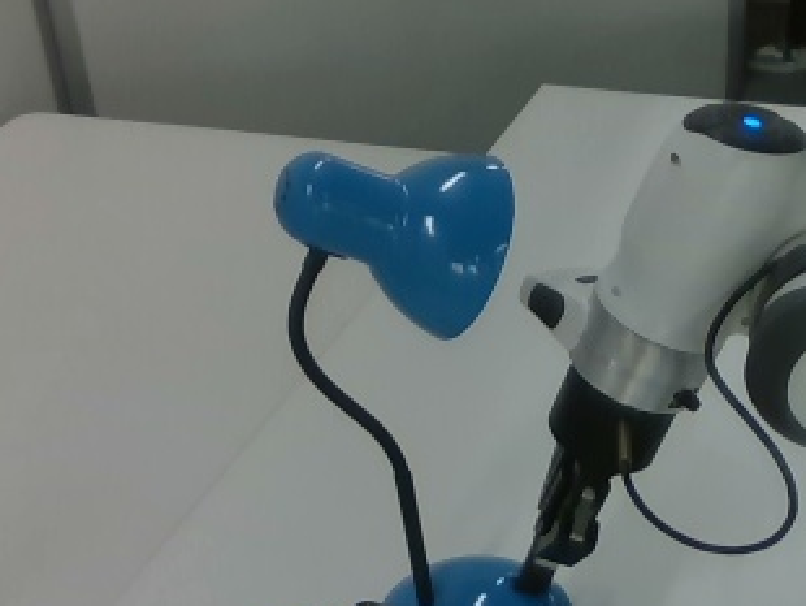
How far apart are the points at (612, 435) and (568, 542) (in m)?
0.074
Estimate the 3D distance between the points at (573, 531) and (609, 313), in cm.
14.5
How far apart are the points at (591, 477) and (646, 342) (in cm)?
10.6
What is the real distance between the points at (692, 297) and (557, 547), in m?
0.189
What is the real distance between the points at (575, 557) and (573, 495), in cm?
4.3
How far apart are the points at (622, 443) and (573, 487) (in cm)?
4.5
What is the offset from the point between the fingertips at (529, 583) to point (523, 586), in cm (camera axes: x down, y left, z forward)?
0.1, 0.3, -1.5
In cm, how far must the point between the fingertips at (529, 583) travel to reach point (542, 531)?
6.0
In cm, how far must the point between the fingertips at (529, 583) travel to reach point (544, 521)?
6.9
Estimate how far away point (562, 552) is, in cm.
102.1
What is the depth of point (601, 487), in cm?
100.4
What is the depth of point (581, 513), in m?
1.007
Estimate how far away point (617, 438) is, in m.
0.982
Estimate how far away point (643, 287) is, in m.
0.925
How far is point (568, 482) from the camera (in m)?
1.022
